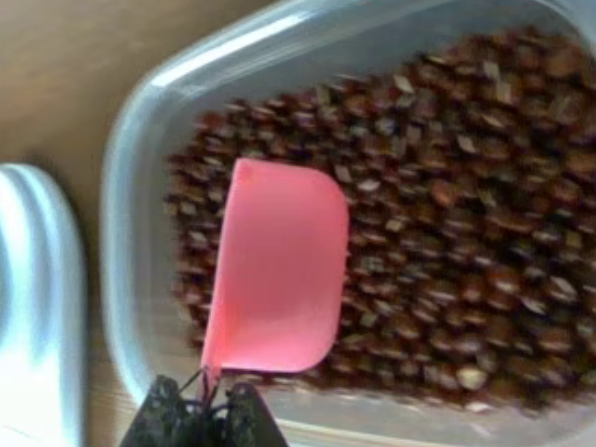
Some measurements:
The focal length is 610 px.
In the robot's wrist image, does the tool tip move up or down to aim at the pink scoop at (285,226)? Answer: Up.
How much left-right adjustment before the fingers are lined up with the pink scoop at (285,226) in cm? Answer: Right: 1.2 cm.
quick check: the scale at (17,395) left or right of the tool tip Answer: Left.
how far ahead of the gripper tips is the scale at (17,395) along its axis
(in cm) Answer: 20.0 cm.
Estimate the camera's range to the pink scoop at (285,226). (in cm) Answer: 10.6 cm.
